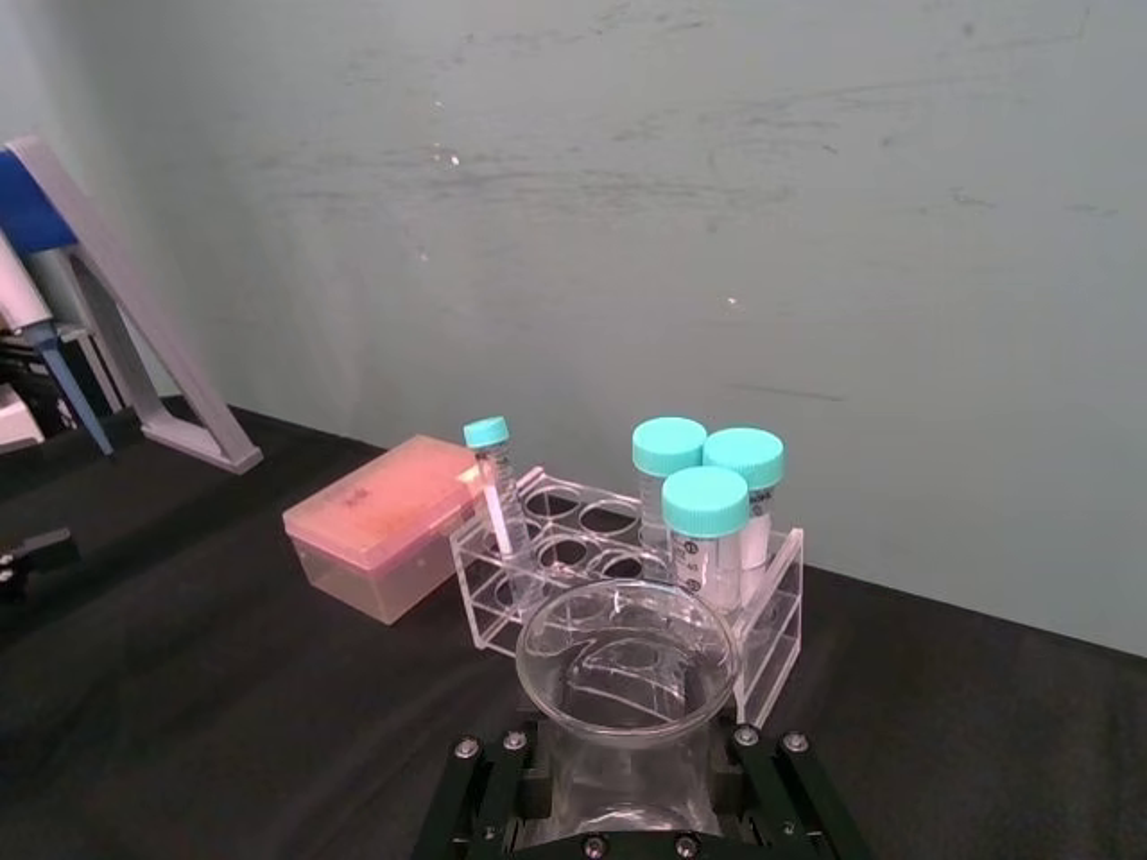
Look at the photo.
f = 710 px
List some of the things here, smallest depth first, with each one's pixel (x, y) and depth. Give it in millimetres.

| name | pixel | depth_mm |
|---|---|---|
| tube with teal cap | [707, 507] | 270 |
| tube with teal cap | [755, 454] | 297 |
| tube with teal cap | [667, 445] | 314 |
| tube with teal cap | [488, 438] | 347 |
| pink plastic box | [375, 540] | 396 |
| grey pipette stand | [103, 278] | 530 |

